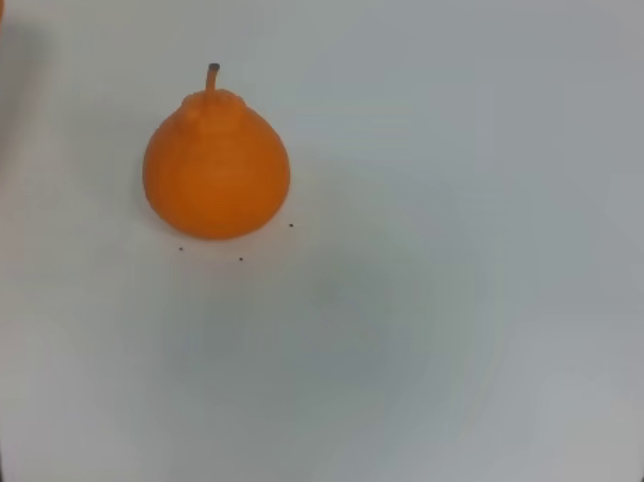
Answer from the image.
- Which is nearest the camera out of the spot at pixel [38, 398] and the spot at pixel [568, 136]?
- The nearer one is the spot at pixel [38, 398].
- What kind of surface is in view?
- A smooth, pale grey surface
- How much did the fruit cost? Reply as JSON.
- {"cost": null, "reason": "The price can't be told from the photo"}
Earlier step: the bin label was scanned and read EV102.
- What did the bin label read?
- EV102
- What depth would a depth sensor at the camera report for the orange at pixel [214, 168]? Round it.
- Roughly 18 in from the viewpoint.
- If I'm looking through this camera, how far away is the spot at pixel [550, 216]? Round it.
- 21 in.
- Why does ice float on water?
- Ice floats because it is less dense than liquid water.
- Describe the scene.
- A round orange fruit-like object with a short stem sits on a smooth, pale surface. A few tiny dark specks lie near it, and the rest of the surface is mostly empty. A sliver of something orange shows at the upper left edge.
